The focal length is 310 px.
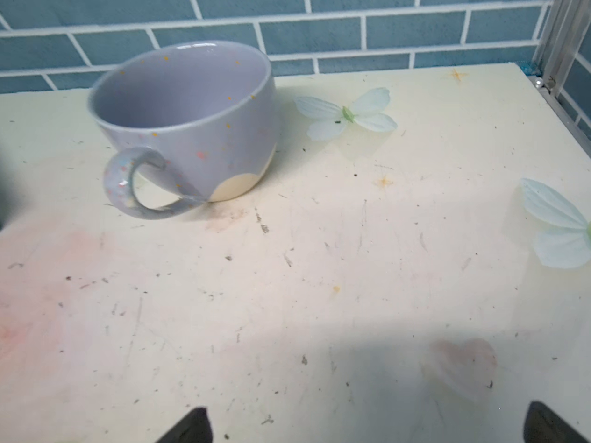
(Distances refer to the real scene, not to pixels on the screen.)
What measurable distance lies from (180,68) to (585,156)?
356 mm

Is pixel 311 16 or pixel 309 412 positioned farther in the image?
pixel 311 16

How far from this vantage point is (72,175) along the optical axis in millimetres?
331

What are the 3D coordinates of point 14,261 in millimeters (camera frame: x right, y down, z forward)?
(-194, 27, 270)

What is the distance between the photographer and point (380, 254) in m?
0.211

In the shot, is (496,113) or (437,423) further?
(496,113)

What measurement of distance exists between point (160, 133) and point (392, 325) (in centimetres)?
16.9

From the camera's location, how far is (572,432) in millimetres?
64

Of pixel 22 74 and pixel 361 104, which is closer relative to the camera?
pixel 361 104

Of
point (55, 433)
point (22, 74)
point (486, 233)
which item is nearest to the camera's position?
point (55, 433)

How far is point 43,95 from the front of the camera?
1.487 ft

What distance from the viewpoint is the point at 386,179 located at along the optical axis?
0.258 metres

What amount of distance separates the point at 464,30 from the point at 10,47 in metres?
0.545

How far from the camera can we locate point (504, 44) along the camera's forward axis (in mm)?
356

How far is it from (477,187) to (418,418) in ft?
0.571

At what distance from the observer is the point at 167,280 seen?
0.231 m

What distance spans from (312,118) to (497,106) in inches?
7.81

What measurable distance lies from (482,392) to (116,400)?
19.3 centimetres

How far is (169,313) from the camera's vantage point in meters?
0.213

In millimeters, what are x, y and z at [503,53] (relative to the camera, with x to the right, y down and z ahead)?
(264, -200, 363)

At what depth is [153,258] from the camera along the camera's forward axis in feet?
0.808

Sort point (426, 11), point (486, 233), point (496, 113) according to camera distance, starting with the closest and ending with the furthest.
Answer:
point (486, 233) → point (496, 113) → point (426, 11)

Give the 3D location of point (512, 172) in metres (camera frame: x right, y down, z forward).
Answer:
(0.187, -0.041, 0.242)
